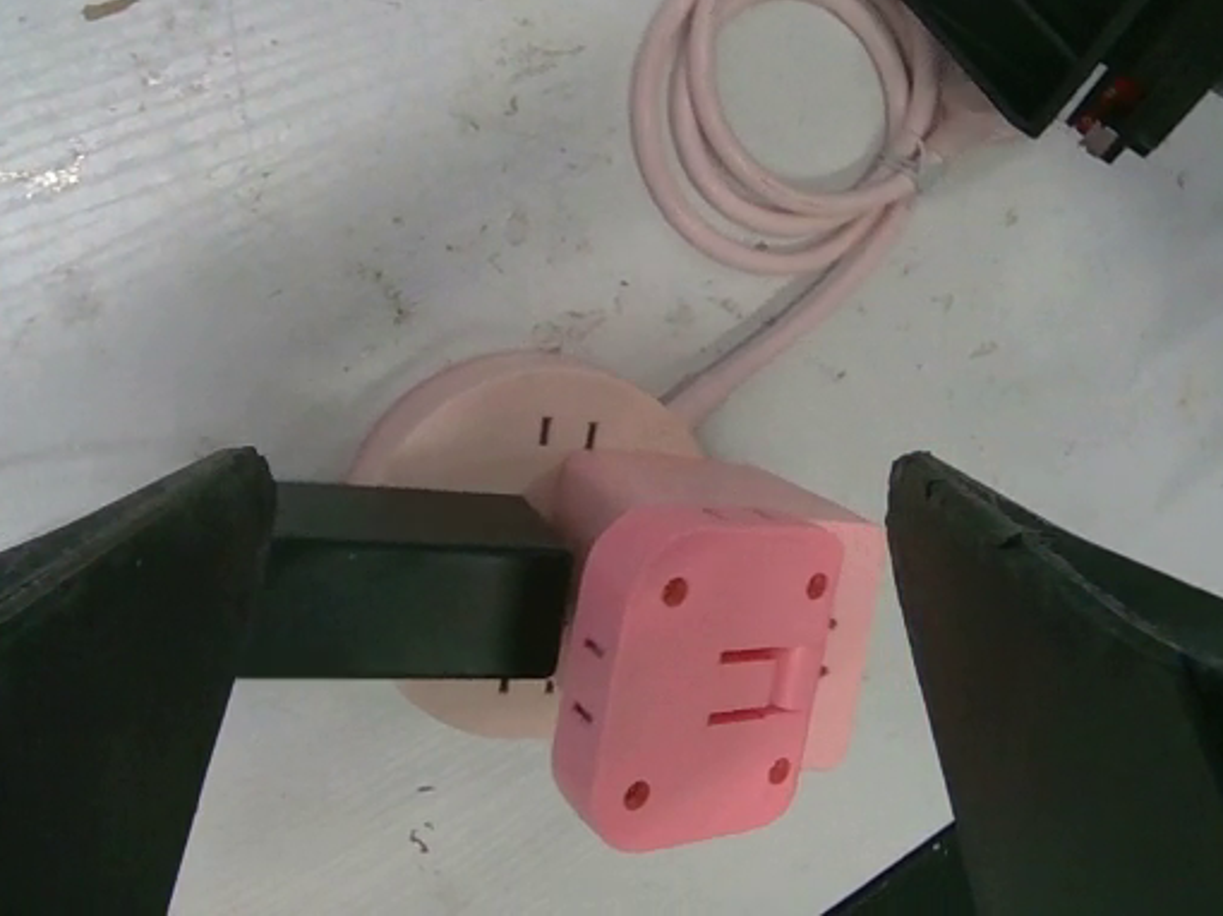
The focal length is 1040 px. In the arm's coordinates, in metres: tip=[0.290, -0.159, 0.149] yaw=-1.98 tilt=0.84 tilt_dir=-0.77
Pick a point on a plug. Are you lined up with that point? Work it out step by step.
Plug: at (696, 634)
Going straight down, the gripper lands at: (405, 361)
Offset right in the picture ≈ 0.037 m
Offset up in the picture ≈ -0.044 m
Picture right, in the arm's axes = (cos(yaw), sin(yaw)) = (cos(-1.98), sin(-1.98)) = (-0.398, -0.917)
Picture up, in the arm's axes = (-sin(yaw), cos(yaw)) = (0.917, -0.398)
Move = offset right × picture right + offset up × picture up = 0.037 × (-0.398, -0.917) + (-0.044) × (0.917, -0.398) = (-0.055, -0.016) m
Target = tip + move = (0.290, -0.159) + (-0.055, -0.016) = (0.235, -0.175) m
Length of the move = √((-0.055)² + (-0.016)²) = 0.057 m
Lined up (within 0.02 m)? 0.057 ≥ 0.02, so no
